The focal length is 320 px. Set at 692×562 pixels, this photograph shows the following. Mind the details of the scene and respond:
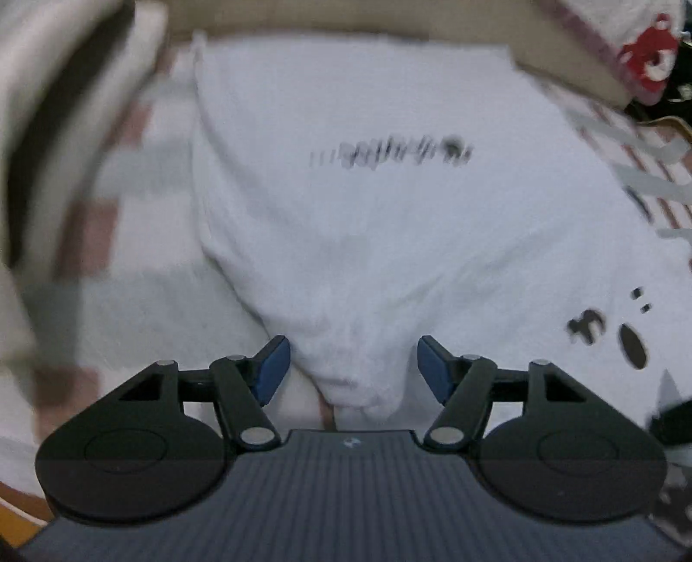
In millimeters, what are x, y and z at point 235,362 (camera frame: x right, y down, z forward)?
(-36, 30, 96)

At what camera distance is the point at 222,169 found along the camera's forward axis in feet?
0.714

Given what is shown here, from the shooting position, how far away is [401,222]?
211mm

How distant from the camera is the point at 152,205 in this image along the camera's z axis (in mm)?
195

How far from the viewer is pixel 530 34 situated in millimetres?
377

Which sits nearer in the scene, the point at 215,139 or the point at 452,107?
the point at 215,139

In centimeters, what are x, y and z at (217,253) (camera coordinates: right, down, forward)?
(-7.9, -0.9, 18.4)

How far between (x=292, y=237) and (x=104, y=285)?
0.128 metres

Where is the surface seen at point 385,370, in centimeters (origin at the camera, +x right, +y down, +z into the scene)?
(2.0, 5.3, 16.2)

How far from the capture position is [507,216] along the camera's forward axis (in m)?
0.228

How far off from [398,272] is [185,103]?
257 mm

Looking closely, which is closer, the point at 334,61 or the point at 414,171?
the point at 414,171

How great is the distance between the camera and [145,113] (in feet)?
0.800

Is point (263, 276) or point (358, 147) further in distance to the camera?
point (358, 147)

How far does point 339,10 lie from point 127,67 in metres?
0.292

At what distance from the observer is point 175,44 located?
0.327 meters

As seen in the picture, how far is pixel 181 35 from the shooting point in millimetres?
322

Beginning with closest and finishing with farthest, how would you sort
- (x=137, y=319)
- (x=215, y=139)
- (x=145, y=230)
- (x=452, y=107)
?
1. (x=137, y=319)
2. (x=145, y=230)
3. (x=215, y=139)
4. (x=452, y=107)

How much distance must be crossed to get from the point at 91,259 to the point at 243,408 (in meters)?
0.182

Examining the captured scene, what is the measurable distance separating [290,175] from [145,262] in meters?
0.117

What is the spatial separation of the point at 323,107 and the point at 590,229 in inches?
11.00

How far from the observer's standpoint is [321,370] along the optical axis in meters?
0.160

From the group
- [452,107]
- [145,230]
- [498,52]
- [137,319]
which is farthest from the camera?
[498,52]
